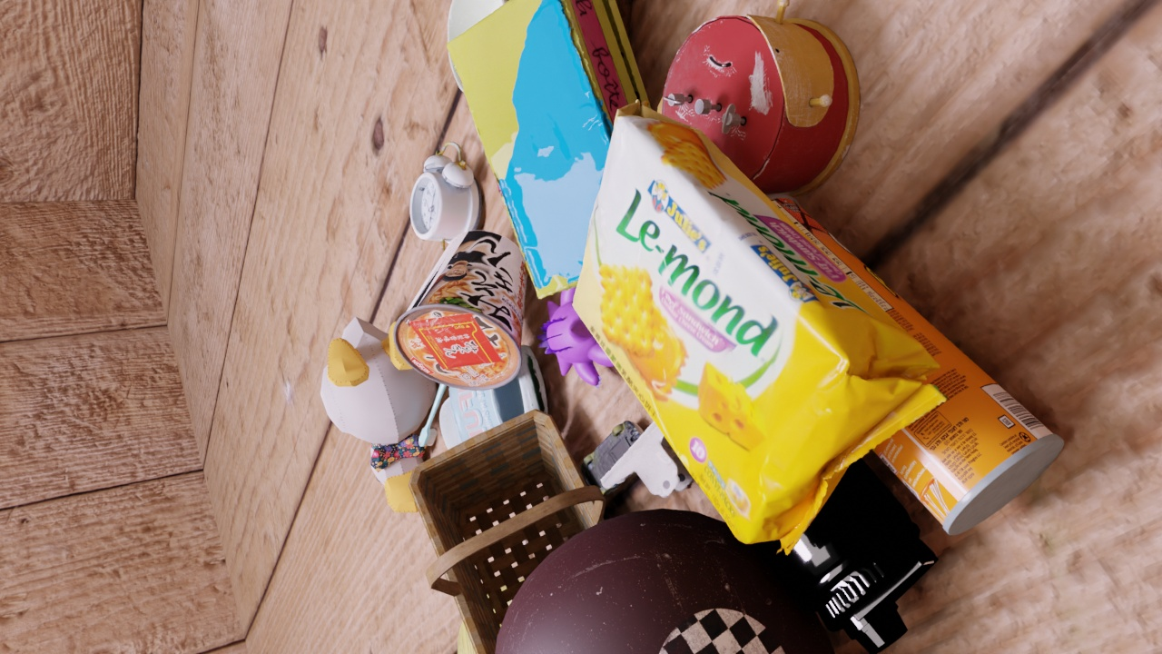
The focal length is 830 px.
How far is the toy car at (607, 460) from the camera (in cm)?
74.8
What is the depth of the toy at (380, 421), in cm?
107.7
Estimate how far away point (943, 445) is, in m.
0.454
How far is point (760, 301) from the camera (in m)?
0.448
